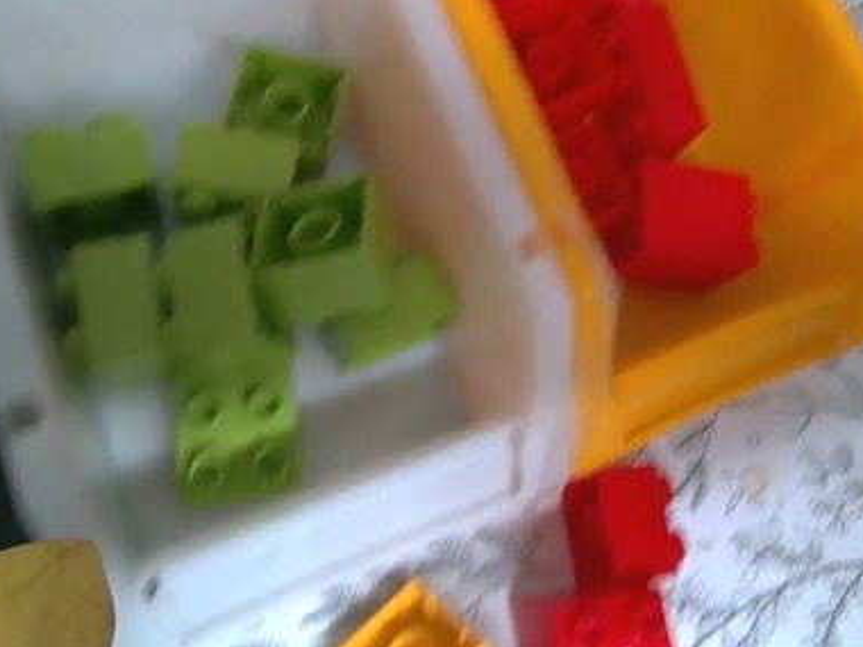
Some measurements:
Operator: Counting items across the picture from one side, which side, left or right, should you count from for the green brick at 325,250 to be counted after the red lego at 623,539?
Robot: right
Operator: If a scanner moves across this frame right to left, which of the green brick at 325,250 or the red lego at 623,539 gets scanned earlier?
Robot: the red lego
